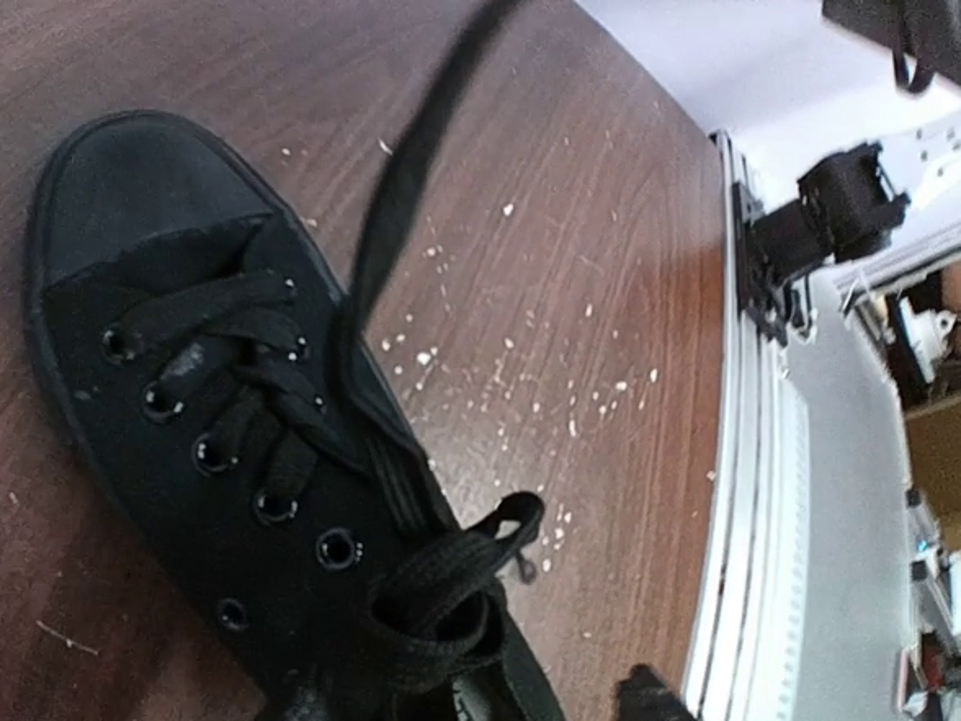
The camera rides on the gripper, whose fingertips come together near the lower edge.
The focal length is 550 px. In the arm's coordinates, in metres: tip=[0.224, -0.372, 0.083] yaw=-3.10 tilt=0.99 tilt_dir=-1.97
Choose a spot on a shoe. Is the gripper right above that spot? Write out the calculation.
Shoe: pixel (208, 375)
Going straight down, the gripper lands at: (420, 686)
Offset right in the image: about -0.055 m
Offset up in the image: about 0.060 m
Image right, in the arm's axes = (cos(yaw), sin(yaw)) = (cos(-3.10), sin(-3.10)) = (-0.999, -0.042)
Image up, in the arm's axes = (-sin(yaw), cos(yaw)) = (0.042, -0.999)
Move = offset right * image right + offset up * image up = -0.055 * (-0.999, -0.042) + 0.060 * (0.042, -0.999) = (0.057, -0.058) m
New position = tip + move = (0.224, -0.372) + (0.057, -0.058) = (0.281, -0.430) m
Distance to move = sqrt(0.057^2 + (-0.058)^2) = 0.081 m
Lined up (within 0.02 m)? 0.081 >= 0.02, so no
